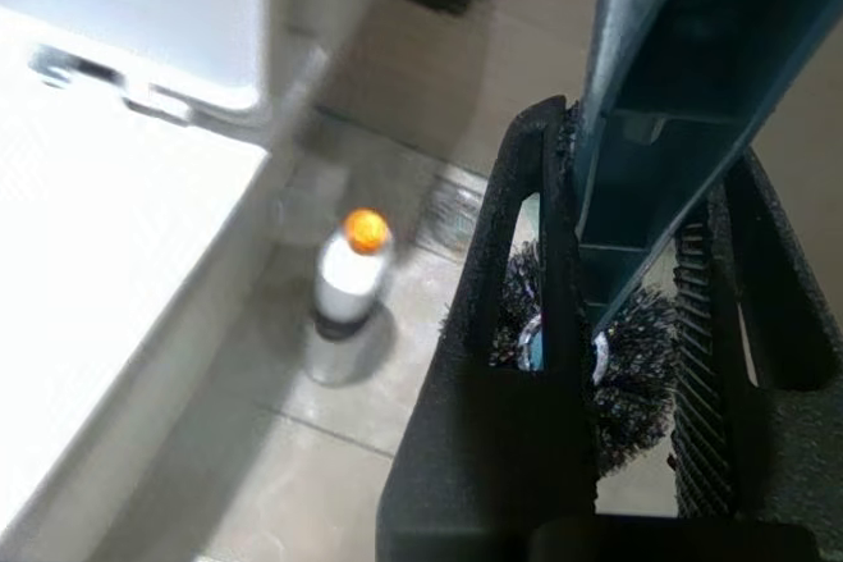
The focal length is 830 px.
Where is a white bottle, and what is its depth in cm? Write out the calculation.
Pixel: (353, 260)
Edge pixels: (313, 287), (375, 304)
Span in the image = sqrt((375 - 313)^2 + (304 - 287)^2) = 64 px
Physical span: about 5.4 cm
Depth = focal length * physical span / span in the image = 830 * 5.4 / 64 = 70.0 cm
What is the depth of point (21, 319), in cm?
44.3
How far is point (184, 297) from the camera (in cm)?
48.7
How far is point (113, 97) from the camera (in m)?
0.505
